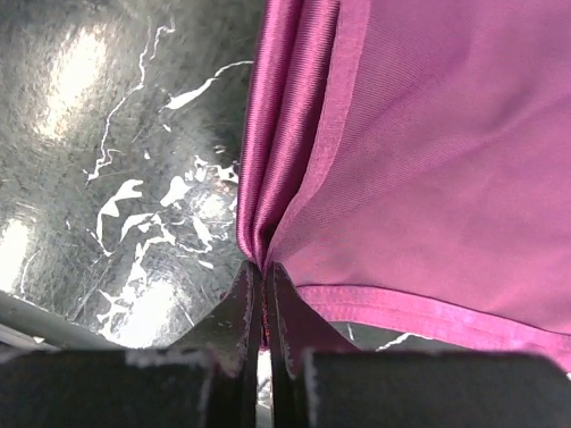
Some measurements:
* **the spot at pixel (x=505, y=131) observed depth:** 16.2cm
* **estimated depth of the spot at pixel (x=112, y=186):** 17.3cm
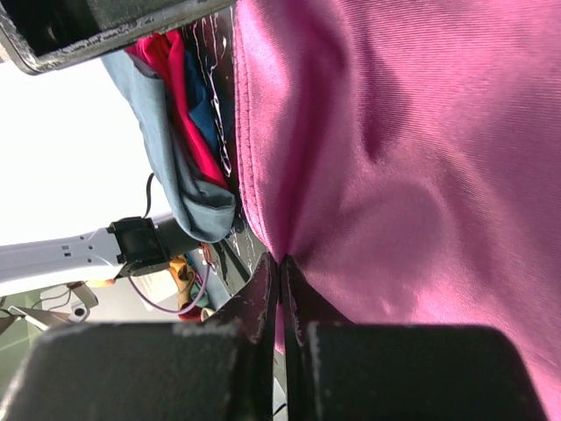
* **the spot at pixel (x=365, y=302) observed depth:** 15.4cm
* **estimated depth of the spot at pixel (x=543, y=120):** 9.0cm
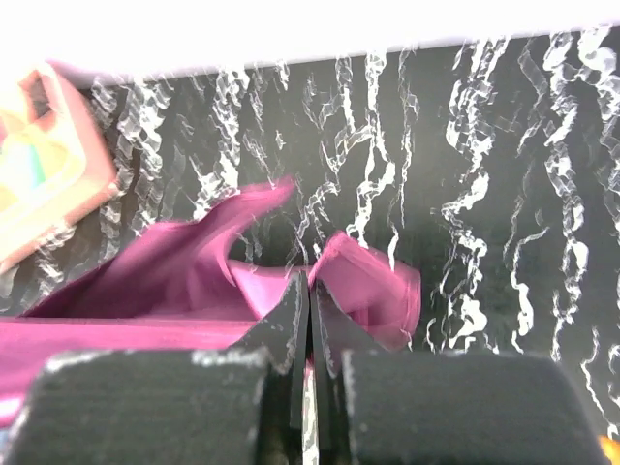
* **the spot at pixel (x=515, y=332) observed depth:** 40.5cm
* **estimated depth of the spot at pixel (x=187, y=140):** 57.2cm
